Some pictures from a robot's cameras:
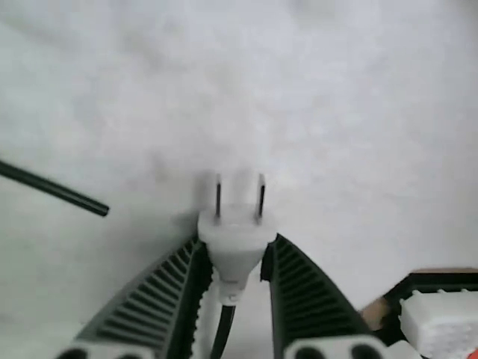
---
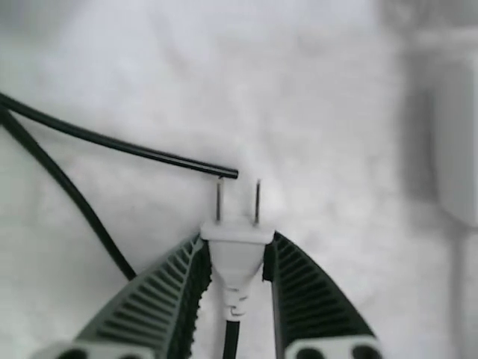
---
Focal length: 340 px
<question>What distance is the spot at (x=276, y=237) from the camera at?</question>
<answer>about 12.2 cm</answer>
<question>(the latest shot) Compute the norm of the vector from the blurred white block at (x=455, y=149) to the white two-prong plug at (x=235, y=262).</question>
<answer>about 7.9 cm</answer>
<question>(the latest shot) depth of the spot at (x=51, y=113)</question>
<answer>about 11.2 cm</answer>
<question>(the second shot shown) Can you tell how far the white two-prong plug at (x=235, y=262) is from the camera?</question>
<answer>about 11.8 cm</answer>
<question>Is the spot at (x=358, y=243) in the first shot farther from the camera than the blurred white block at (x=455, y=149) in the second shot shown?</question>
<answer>yep</answer>
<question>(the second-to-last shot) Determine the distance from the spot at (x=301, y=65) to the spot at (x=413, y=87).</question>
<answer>about 3.9 cm</answer>
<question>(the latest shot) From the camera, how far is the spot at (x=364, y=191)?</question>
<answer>about 11.8 cm</answer>
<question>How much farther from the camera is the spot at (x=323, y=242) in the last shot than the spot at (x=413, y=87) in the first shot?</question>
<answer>2.0 cm</answer>
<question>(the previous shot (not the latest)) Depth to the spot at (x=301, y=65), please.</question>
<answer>about 9.5 cm</answer>
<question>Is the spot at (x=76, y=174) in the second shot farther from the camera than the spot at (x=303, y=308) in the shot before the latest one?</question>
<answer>yep</answer>
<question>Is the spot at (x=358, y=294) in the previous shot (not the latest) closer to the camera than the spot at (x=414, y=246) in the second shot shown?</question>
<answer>nope</answer>
